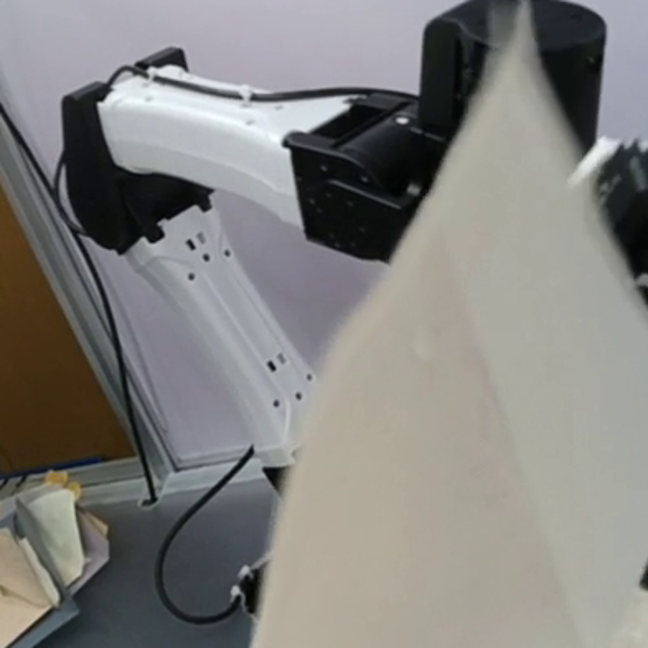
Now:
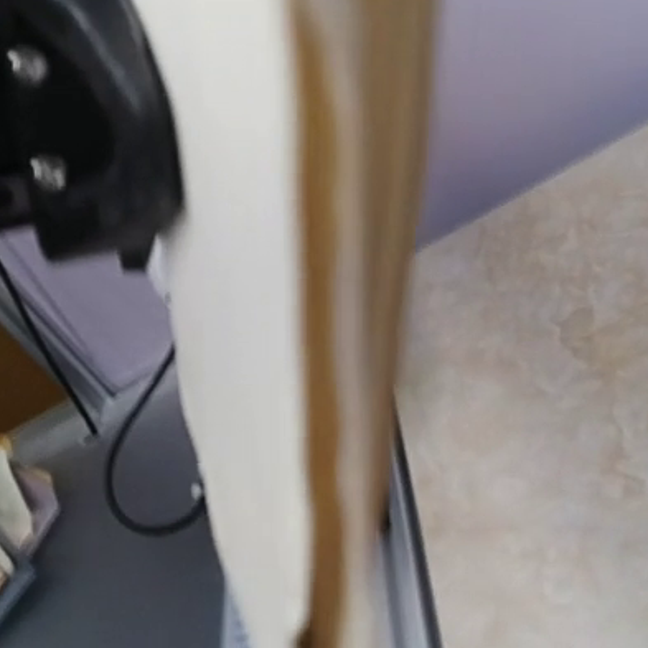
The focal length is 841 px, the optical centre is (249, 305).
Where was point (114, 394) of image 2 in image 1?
[178, 470]
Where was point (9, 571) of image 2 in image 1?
[54, 602]
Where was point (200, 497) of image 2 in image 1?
[237, 600]
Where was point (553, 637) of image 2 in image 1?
out of view
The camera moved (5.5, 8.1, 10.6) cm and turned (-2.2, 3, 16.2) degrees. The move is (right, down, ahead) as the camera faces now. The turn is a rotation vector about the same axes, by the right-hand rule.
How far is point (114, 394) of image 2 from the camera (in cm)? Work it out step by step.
In image 1: (178, 470)
Lens distortion: small
Without the rotation = (178, 470) rotated by (2.2, -3, -16.2) degrees = (179, 457)
Parallax in x = 179 - 114 = 65 px
Pixels from centre = 179 - 249 = -70 px
Depth = (focal length × move right - pixels from centre × move ahead) / parallax = (841 × 5.5 - (-70) × 10.6) / 65 = (4625.5 - (-742)) / 65 = 5367.5 / 65 = 82.6 cm
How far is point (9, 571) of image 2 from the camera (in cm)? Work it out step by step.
In image 1: (54, 602)
Lens distortion: too large to triangulate
Depth ≈ 65.8 cm
